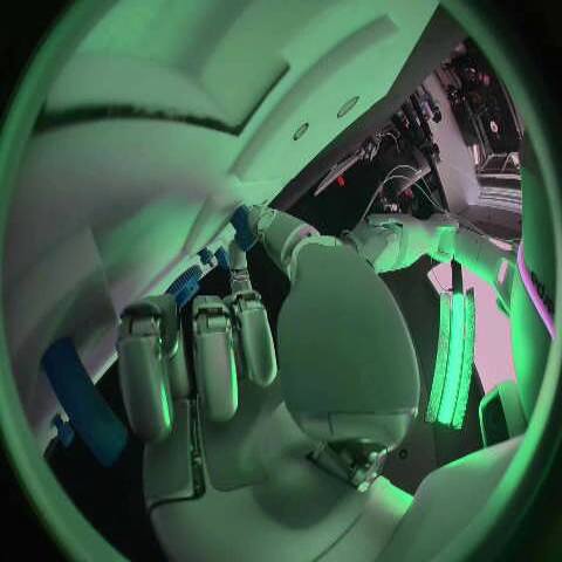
the surface at (282, 131) depth (cm) = 6.9
the surface at (253, 158) observed depth (cm) = 7.5
camera-to-surface at (186, 293) distance (cm) = 16.6
distant one of the surface at (239, 145), the surface at (190, 289) = surface at (190, 289)
the surface at (238, 160) distance from viewpoint (cm) = 7.6
depth of the surface at (260, 124) (cm) = 6.4
